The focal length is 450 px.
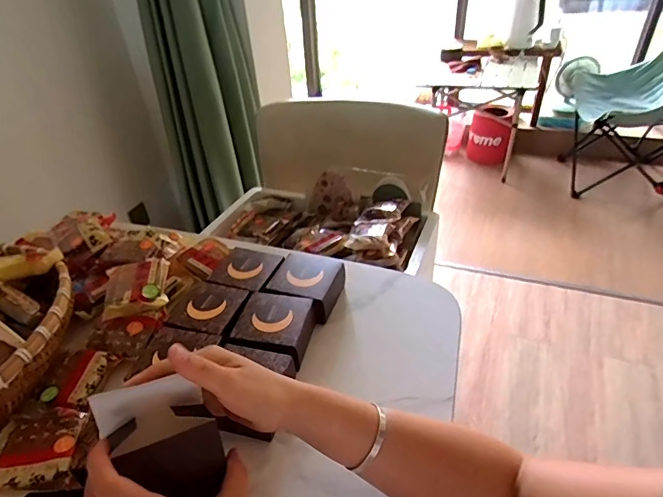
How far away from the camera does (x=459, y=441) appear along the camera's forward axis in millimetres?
392

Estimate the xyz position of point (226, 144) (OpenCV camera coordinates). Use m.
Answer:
(-0.319, -0.313, 1.387)

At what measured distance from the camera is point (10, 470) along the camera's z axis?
418mm

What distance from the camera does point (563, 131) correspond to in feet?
7.60

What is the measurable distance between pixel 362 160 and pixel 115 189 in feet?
3.40

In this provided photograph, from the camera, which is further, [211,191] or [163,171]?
[163,171]

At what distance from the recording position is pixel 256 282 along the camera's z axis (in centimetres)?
61.4

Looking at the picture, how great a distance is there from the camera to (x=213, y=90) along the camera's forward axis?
1.32m

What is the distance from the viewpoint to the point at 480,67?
2198 millimetres

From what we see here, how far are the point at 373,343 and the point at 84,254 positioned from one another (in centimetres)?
45.7

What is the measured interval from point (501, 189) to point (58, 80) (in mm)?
1795

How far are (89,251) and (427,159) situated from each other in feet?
2.17

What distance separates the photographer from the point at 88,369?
1.693 ft

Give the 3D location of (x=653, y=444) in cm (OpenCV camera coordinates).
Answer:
(84.1, 51.5, 118.2)

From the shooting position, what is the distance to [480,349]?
143.4 centimetres

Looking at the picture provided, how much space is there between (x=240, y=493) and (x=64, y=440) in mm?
241

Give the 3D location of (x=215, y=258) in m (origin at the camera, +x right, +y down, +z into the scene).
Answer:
(-0.180, 0.016, 0.694)

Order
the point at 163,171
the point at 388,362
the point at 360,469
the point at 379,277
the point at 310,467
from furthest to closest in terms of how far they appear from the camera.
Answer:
the point at 163,171
the point at 379,277
the point at 388,362
the point at 310,467
the point at 360,469

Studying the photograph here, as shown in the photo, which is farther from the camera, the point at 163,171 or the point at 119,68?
the point at 163,171

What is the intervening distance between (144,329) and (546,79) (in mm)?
2160

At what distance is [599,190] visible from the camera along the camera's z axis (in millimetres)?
1967

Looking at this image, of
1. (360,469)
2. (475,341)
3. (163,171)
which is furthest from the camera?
(163,171)

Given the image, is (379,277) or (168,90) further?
(168,90)
